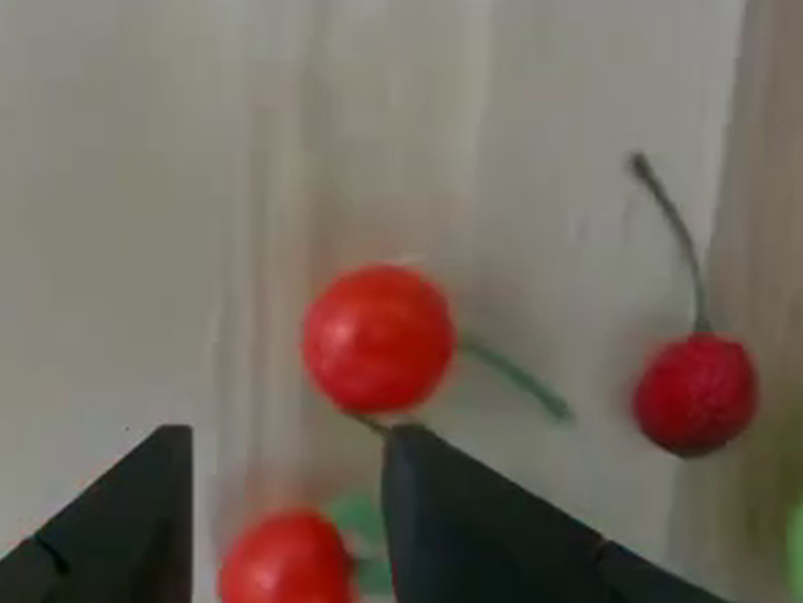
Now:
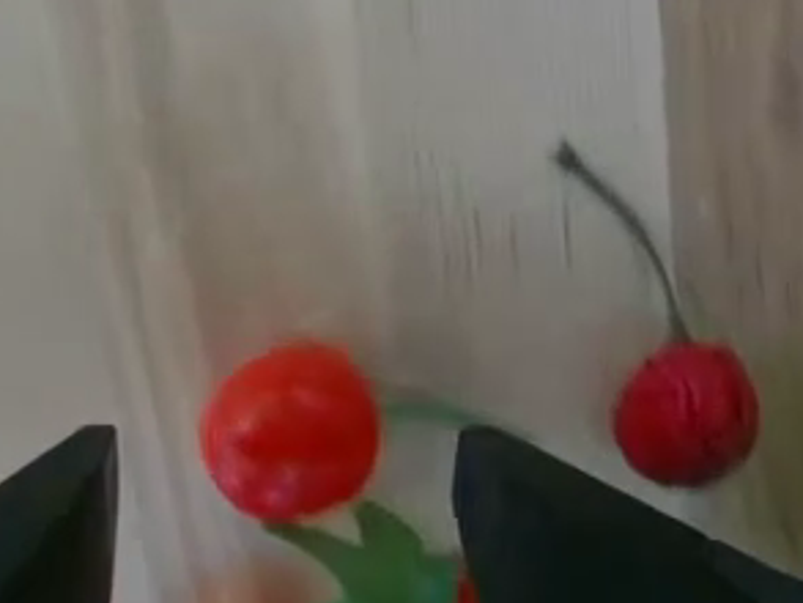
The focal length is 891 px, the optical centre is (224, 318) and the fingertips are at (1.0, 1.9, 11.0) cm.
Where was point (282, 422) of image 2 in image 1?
[373, 326]
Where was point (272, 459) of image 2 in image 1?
[359, 355]
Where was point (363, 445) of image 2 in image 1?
[437, 358]
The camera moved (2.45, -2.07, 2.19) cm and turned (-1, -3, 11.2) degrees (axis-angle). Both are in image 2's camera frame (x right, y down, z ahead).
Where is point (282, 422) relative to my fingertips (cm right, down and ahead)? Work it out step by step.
Match in image 1: (373, 326)
Lens distortion: small
Corrected for the turn = (373, 326) rotated by (1, 3, -11.2) degrees = (418, 277)
Parallax in y = 277 − 422 = -145 px
Pixels from centre = 277 − 318 = -41 px
Depth = (focal length × move down − pixels from centre × move ahead) / parallax = (891 × (-2.07) − (-41) × 2.19) / (-145) = (-1844.37 − (-89.79)) / (-145) = -1754.58 / (-145) = 12.1 cm
Right of the camera = (x − centre x) × depth / focal length = (282 − 224) × 12.1 / 891 = 0.8 cm
Down from the camera = (y − centre y) × depth / focal length = (422 − 318) × 12.1 / 891 = 1.4 cm
Offset = (right, down, depth) − fingertips = (0.8, 1.4, 12.1) − (1.0, 1.9, 11.0) = (-0.2, -0.5, 1.1) cm
Between the fingers? maybe
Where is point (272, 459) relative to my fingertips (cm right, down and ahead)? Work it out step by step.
Match in image 1: (359, 355)
Lens distortion: small
Corrected for the turn = (359, 355) rotated by (1, 3, -11.2) degrees = (410, 308)
Parallax in y = 308 − 459 = -151 px
Pixels from centre = 308 − 318 = -10 px
Depth = (focal length × move down − pixels from centre × move ahead) / parallax = (891 × (-2.07) − (-10) × 2.19) / (-151) = (-1844.37 − (-21.9)) / (-151) = -1822.47 / (-151) = 12.1 cm
Right of the camera = (x − centre x) × depth / focal length = (272 − 224) × 12.1 / 891 = 0.7 cm
Down from the camera = (y − centre y) × depth / focal length = (459 − 318) × 12.1 / 891 = 1.9 cm
Offset = (right, down, depth) − fingertips = (0.7, 1.9, 12.1) − (1.0, 1.9, 11.0) = (-0.3, 0.0, 1.1) cm
Between the fingers? maybe
